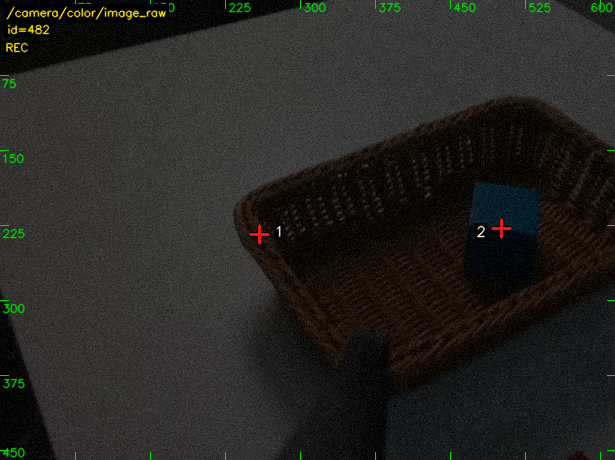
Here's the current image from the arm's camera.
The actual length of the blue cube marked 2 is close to 0.070 metres.
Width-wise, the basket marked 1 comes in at 0.183 metres.
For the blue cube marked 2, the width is 0.048 metres.
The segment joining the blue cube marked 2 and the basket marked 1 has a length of 0.171 metres.
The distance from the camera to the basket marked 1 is 0.535 metres.
